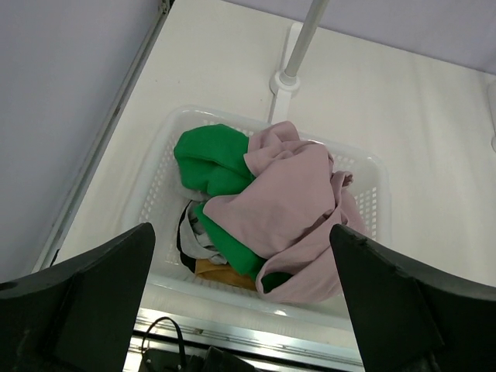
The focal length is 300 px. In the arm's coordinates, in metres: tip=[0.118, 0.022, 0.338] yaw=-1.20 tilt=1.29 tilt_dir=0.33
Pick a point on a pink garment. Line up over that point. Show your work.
Pink garment: at (283, 216)
Going straight down, the gripper lands at: (216, 285)
Error right in the image ≈ 0.067 m
Error up in the image ≈ 0.070 m
Image right, in the arm's axes = (cos(yaw), sin(yaw)) = (cos(-1.20), sin(-1.20)) = (0.362, -0.932)
Image up, in the arm's axes = (-sin(yaw), cos(yaw)) = (0.932, 0.362)
Move = error right * image right + error up * image up = 0.067 * (0.362, -0.932) + 0.070 * (0.932, 0.362) = (0.089, -0.037) m
Target = tip + move = (0.118, 0.022) + (0.089, -0.037) = (0.207, -0.015) m
Distance to move = sqrt(0.089^2 + (-0.037)^2) = 0.096 m
Lined up already (within 0.02 m)? 0.096 >= 0.02, so no
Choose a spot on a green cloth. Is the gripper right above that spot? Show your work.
Green cloth: at (209, 151)
Going straight down, the gripper lands at: (216, 285)
Error right in the image ≈ -0.022 m
Error up in the image ≈ 0.162 m
Image right, in the arm's axes = (cos(yaw), sin(yaw)) = (cos(-1.20), sin(-1.20)) = (0.362, -0.932)
Image up, in the arm's axes = (-sin(yaw), cos(yaw)) = (0.932, 0.362)
Move = error right * image right + error up * image up = -0.022 * (0.362, -0.932) + 0.162 * (0.932, 0.362) = (0.143, 0.079) m
Target = tip + move = (0.118, 0.022) + (0.143, 0.079) = (0.261, 0.101) m
Distance to move = sqrt(0.143^2 + 0.079^2) = 0.163 m
Lined up (within 0.02 m)? 0.163 >= 0.02, so no
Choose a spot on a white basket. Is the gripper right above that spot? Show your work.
White basket: at (153, 203)
Going straight down, the gripper lands at: (216, 285)
Error right in the image ≈ -0.092 m
Error up in the image ≈ 0.106 m
Image right, in the arm's axes = (cos(yaw), sin(yaw)) = (cos(-1.20), sin(-1.20)) = (0.362, -0.932)
Image up, in the arm's axes = (-sin(yaw), cos(yaw)) = (0.932, 0.362)
Move = error right * image right + error up * image up = -0.092 * (0.362, -0.932) + 0.106 * (0.932, 0.362) = (0.065, 0.124) m
Target = tip + move = (0.118, 0.022) + (0.065, 0.124) = (0.183, 0.146) m
Distance to move = sqrt(0.065^2 + 0.124^2) = 0.140 m
Lined up (within 0.02 m)? 0.140 >= 0.02, so no
